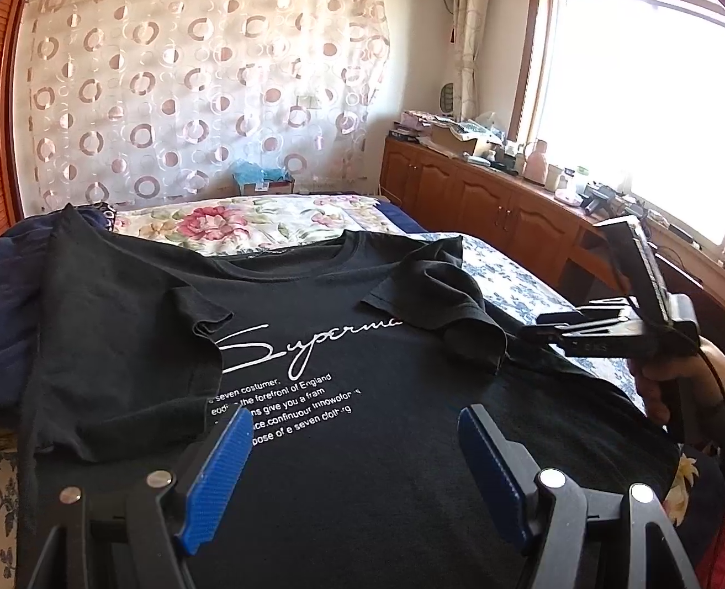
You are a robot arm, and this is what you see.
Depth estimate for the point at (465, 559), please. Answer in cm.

13.6 cm

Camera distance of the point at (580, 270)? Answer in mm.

1313 mm

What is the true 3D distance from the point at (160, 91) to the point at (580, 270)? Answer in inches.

91.8 in

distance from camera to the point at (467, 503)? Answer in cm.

16.8 cm

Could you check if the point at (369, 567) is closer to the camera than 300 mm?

yes

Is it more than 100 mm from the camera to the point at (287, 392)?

yes

